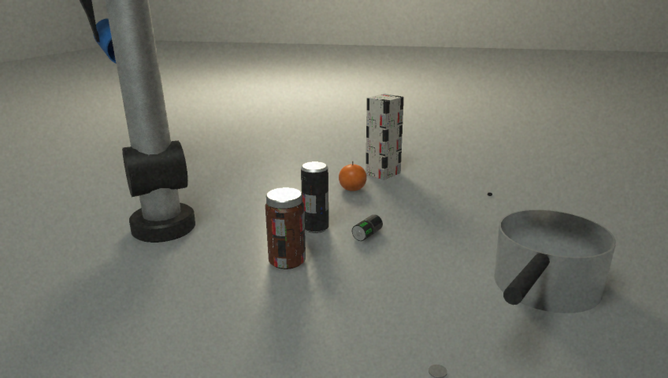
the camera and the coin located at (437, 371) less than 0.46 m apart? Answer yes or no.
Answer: no
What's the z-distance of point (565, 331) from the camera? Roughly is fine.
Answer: 0.73 m
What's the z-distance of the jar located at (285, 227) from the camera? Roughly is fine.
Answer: 0.85 m
